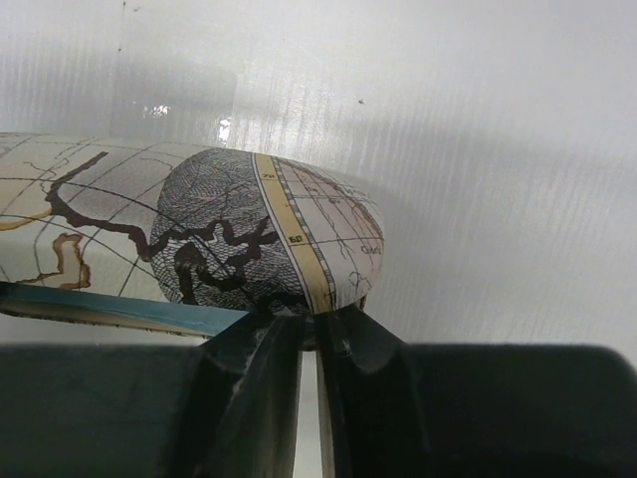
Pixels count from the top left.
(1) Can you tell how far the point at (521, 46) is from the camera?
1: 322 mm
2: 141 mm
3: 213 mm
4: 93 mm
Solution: 2: 141 mm
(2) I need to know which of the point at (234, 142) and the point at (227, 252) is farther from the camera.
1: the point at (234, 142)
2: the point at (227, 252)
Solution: 1: the point at (234, 142)
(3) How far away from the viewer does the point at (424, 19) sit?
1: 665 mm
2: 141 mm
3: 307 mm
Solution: 2: 141 mm
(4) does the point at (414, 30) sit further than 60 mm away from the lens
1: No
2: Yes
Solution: 2: Yes
